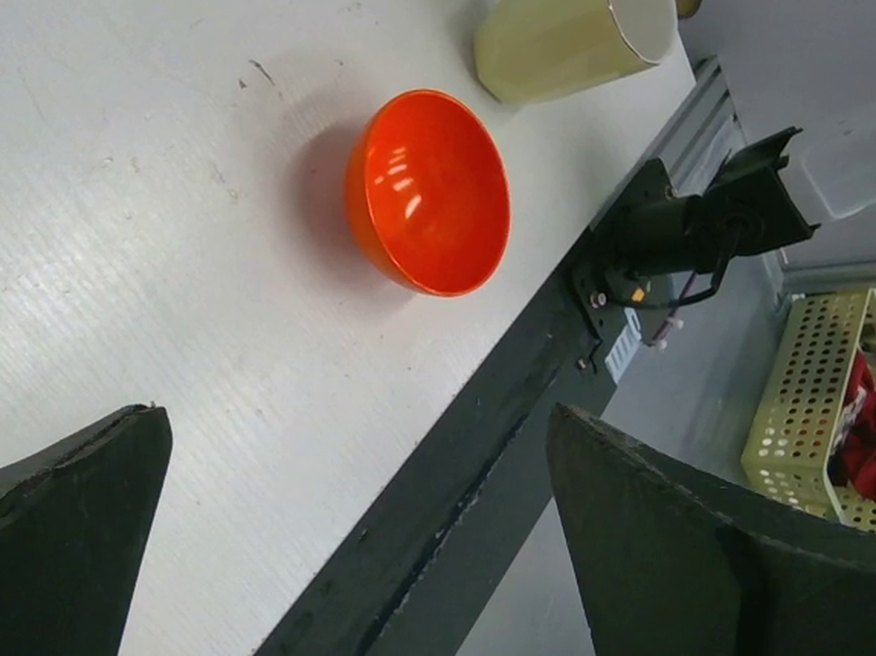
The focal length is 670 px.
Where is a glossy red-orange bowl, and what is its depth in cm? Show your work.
Pixel: (425, 165)
Opposite edges: (427, 90), (427, 293)
Apparent span = 293 - 90 = 203 px
Real span ~ 11.2 cm
Distance from the camera = focal length * real span / apparent span = 670 * 11.2 / 203 = 37.0 cm
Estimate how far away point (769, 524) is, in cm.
8.0
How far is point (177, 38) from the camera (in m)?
0.330
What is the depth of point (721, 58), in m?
0.728
